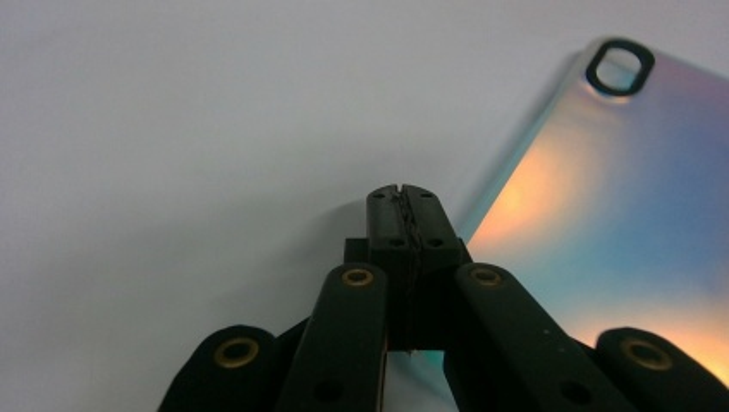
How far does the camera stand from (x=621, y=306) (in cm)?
9.5

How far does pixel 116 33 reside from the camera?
0.461 ft

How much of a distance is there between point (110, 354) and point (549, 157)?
0.141m

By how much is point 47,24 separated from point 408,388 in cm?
18.0

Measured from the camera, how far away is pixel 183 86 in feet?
0.429

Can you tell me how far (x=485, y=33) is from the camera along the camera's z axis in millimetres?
150

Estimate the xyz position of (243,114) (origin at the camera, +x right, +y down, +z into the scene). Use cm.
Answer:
(-4.1, -3.1, 12.7)

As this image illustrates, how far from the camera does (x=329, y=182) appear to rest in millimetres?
117

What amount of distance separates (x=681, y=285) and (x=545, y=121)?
6.5cm

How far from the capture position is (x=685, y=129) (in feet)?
0.438

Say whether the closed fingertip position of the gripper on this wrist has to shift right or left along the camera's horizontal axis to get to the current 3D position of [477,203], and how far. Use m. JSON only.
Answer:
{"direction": "right", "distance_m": 0.025}

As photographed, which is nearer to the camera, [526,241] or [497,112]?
[526,241]

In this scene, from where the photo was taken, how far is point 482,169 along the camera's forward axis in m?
0.122

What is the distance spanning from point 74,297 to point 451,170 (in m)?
0.114

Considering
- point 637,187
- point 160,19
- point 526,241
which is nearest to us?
point 526,241

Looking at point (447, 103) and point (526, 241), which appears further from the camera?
point (447, 103)

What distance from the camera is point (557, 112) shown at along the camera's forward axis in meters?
0.134

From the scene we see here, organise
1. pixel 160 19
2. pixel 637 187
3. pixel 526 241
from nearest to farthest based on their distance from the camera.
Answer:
pixel 526 241, pixel 637 187, pixel 160 19

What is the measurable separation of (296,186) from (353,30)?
0.240ft

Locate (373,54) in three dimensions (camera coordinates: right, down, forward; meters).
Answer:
(0.004, -0.058, 0.142)

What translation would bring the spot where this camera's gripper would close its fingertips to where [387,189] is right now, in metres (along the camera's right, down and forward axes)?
(-0.004, -0.011, -0.014)

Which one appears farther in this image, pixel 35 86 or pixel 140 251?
pixel 35 86

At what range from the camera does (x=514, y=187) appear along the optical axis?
12.0cm

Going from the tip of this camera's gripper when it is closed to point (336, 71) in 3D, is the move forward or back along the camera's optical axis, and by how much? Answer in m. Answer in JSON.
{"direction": "forward", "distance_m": 0.025}

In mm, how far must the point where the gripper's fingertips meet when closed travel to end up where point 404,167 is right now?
21

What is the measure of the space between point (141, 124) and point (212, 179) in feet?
0.111

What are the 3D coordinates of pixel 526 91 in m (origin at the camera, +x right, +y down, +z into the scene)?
(0.061, -0.042, 0.138)
